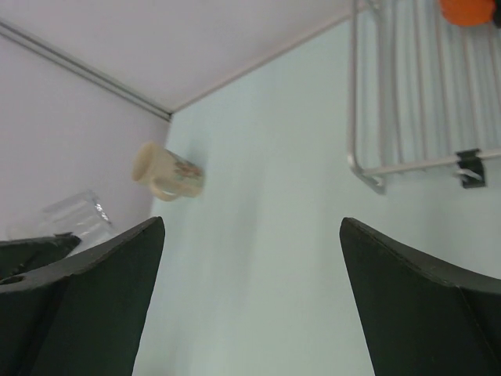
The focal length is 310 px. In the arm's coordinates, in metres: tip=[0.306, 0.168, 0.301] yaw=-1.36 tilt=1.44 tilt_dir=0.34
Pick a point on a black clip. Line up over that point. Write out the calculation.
Black clip: pixel (470, 172)
Where the gripper would land: (436, 294)
Offset right in the image ≈ 0.074 m
Offset up in the image ≈ 0.095 m
Image right, in the arm's axes = (cos(yaw), sin(yaw)) = (cos(-1.36), sin(-1.36)) = (0.209, -0.978)
Image up, in the arm's axes = (-sin(yaw), cos(yaw)) = (0.978, 0.209)
Move = offset right × image right + offset up × image up = 0.074 × (0.209, -0.978) + 0.095 × (0.978, 0.209) = (0.108, -0.053) m
Goal = tip + move = (0.306, 0.168) + (0.108, -0.053) = (0.414, 0.115) m
Length of the move = √(0.108² + (-0.053)²) = 0.120 m
Lined up before the move (within 0.02 m)? 0.120 ≥ 0.02, so no
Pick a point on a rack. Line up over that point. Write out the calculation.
Rack: pixel (425, 95)
Where the gripper would land: (436, 294)
Offset right in the image ≈ 0.056 m (measured in the arm's xy plane; from this camera angle, the point appears left of the landing spot)
Offset up in the image ≈ 0.243 m
Image right, in the arm's axes = (cos(yaw), sin(yaw)) = (cos(-1.36), sin(-1.36)) = (0.209, -0.978)
Image up, in the arm's axes = (-sin(yaw), cos(yaw)) = (0.978, 0.209)
Move = offset right × image right + offset up × image up = 0.056 × (0.209, -0.978) + 0.243 × (0.978, 0.209) = (0.249, -0.004) m
Goal = tip + move = (0.306, 0.168) + (0.249, -0.004) = (0.555, 0.164) m
Length of the move = √(0.249² + (-0.004)²) = 0.249 m
Lined up before the move (within 0.02 m)? 0.249 ≥ 0.02, so no
